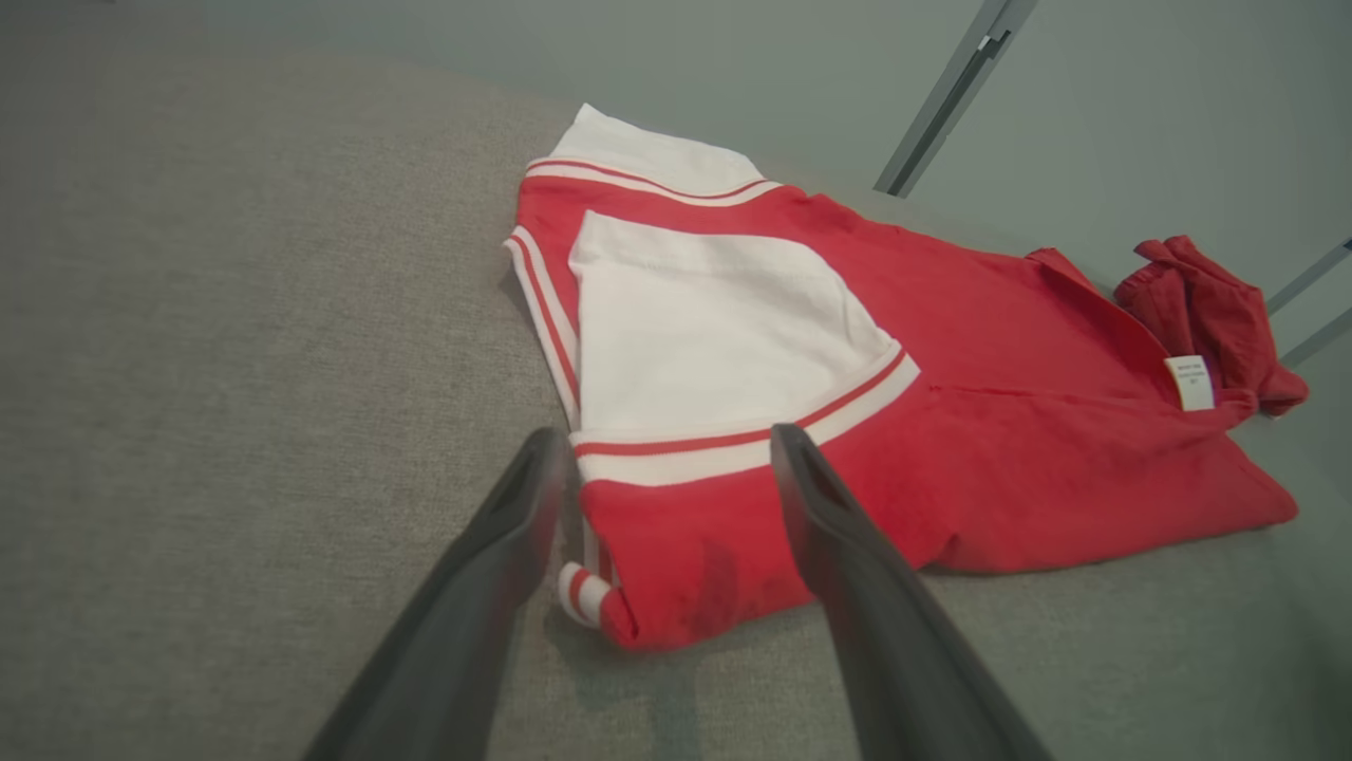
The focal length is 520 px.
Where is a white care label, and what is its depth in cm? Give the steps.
Pixel: (1185, 366)
Endpoints: (1183, 356), (1201, 409)
Size in the image = sqrt((1201 - 1183)^2 + (409 - 356)^2) = 56 px
Physical size ≈ 3.2 cm
Distance from the camera = focal length * physical size / size in the image = 520 * 3.2 / 56 = 29.7 cm
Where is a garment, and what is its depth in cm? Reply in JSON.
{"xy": [744, 310], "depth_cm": 21.0}
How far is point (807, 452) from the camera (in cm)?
9.4
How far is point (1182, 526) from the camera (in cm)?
24.1
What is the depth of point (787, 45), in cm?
62.6
